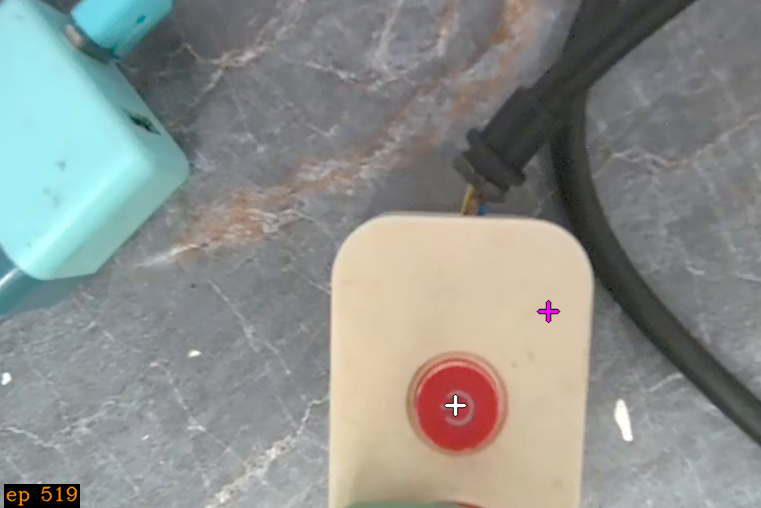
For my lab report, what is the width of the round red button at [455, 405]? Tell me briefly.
About 0.7 inches across.
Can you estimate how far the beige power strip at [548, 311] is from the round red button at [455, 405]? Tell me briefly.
Close to 0.9 inches.
